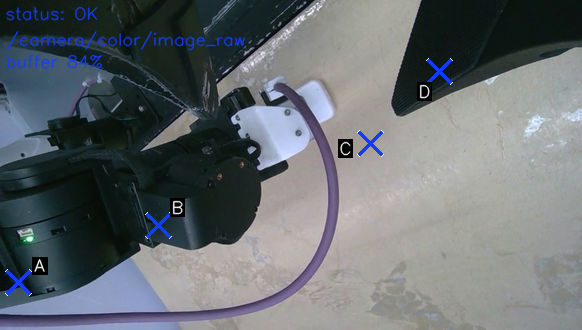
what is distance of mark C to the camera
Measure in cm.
38.3 cm

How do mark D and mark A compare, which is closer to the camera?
mark D

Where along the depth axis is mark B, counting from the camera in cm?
18.6 cm

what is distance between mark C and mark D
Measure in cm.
28.7 cm

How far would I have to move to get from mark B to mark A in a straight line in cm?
8.6 cm

